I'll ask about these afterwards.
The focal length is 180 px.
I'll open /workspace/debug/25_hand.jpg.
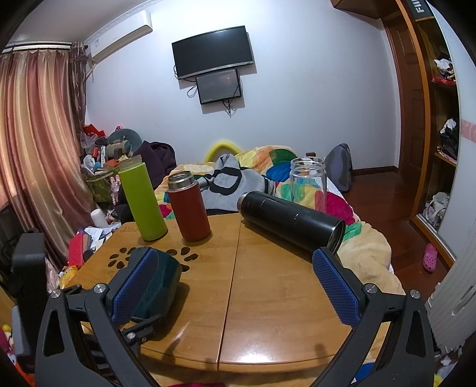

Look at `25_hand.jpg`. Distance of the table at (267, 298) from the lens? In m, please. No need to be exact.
~0.2 meters.
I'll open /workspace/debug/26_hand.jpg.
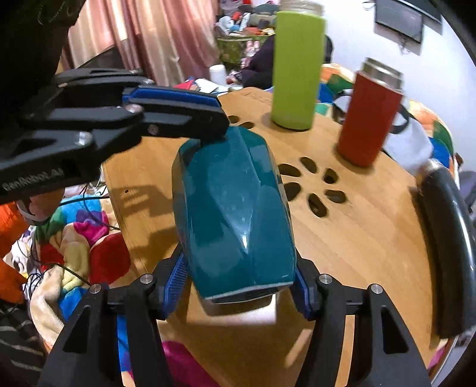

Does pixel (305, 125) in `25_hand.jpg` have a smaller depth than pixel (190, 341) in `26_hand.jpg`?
No.
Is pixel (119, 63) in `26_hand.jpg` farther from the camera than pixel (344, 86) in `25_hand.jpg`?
No.
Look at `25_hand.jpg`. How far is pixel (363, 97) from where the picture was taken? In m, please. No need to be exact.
~1.4 meters.
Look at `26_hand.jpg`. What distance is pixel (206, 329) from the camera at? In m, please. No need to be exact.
~0.1 meters.
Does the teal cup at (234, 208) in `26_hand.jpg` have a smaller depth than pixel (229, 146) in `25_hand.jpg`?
Yes.
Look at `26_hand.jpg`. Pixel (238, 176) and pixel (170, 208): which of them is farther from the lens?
Pixel (170, 208).
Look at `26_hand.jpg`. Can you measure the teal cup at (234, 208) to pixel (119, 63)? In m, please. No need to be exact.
~1.8 meters.
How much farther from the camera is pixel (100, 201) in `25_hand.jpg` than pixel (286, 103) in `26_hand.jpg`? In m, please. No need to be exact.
1.5 meters.
